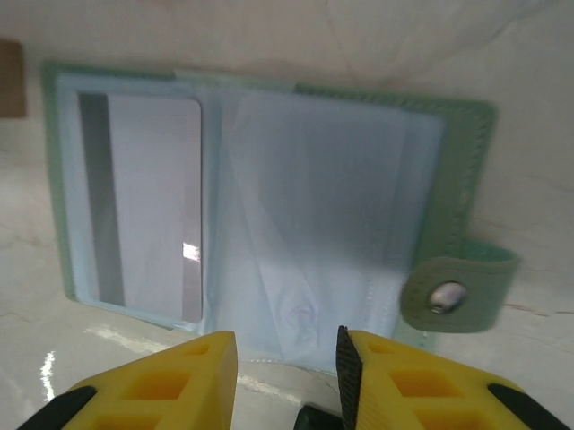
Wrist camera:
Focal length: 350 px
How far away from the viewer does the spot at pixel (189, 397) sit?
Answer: I'd say 60 millimetres.
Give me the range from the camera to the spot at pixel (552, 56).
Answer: The depth is 94 millimetres.
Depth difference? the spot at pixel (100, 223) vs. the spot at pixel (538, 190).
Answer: 36 millimetres, approximately.
